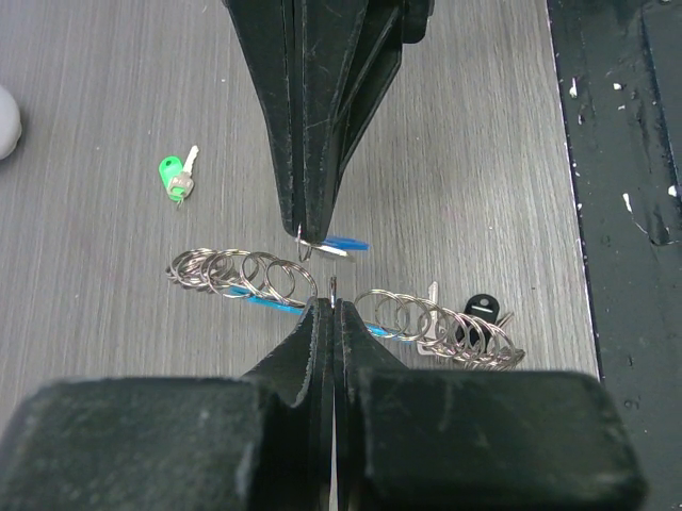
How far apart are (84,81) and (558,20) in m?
0.471

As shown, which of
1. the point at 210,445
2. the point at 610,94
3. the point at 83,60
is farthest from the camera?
the point at 83,60

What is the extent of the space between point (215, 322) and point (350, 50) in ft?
0.931

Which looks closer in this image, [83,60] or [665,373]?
[665,373]

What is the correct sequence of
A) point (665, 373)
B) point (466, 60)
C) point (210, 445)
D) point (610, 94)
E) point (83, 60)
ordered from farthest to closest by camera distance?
point (83, 60) > point (466, 60) > point (610, 94) > point (665, 373) > point (210, 445)

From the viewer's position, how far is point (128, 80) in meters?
0.436

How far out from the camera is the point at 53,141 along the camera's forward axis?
448 millimetres

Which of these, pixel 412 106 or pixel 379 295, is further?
pixel 412 106

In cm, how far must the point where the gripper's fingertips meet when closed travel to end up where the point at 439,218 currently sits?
18.8

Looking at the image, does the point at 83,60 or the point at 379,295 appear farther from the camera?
the point at 83,60

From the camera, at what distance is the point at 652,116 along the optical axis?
290 millimetres

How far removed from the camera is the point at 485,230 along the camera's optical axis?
0.304 m

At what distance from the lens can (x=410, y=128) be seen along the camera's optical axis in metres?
0.337

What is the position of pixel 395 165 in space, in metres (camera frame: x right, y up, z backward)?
(0.043, 0.073, -0.334)

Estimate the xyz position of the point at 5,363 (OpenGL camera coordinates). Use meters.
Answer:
(-0.325, -0.102, -0.400)

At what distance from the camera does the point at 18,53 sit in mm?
495

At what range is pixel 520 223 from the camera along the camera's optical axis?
298mm

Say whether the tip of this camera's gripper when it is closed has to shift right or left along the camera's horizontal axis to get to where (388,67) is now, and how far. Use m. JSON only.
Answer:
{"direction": "right", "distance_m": 0.020}

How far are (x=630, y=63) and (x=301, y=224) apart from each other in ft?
1.006

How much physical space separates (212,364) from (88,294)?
151 millimetres

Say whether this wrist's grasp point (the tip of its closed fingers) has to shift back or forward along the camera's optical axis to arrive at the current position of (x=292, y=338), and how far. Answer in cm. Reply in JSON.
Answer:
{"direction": "back", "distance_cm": 4.5}

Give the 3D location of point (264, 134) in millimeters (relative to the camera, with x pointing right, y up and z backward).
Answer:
(-69, 110, -374)

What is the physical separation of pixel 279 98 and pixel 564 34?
1.009 ft

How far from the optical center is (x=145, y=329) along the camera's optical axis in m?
0.365

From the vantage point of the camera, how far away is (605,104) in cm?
30.1

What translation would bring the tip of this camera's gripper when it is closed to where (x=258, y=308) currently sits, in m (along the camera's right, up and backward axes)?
(-0.064, -0.023, -0.190)

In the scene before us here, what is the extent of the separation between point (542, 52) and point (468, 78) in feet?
0.192
